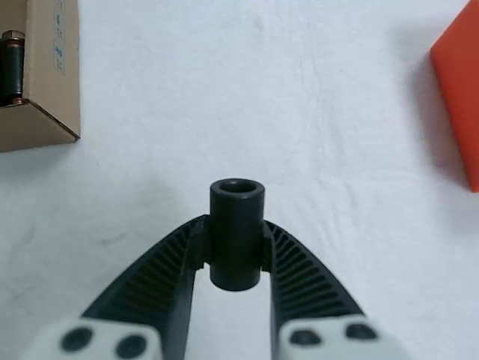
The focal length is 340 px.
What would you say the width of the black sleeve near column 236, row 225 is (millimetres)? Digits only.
21

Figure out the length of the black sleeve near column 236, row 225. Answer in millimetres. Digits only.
44

